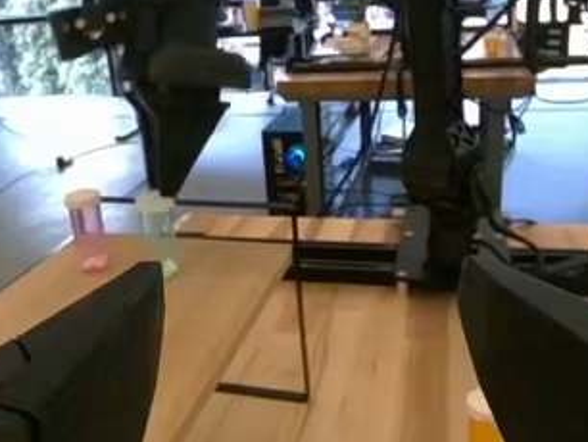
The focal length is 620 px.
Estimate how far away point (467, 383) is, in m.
0.546
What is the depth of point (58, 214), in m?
3.346
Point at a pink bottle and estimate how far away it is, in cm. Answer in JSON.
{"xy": [81, 202], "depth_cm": 49.5}
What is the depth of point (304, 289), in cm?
73.0
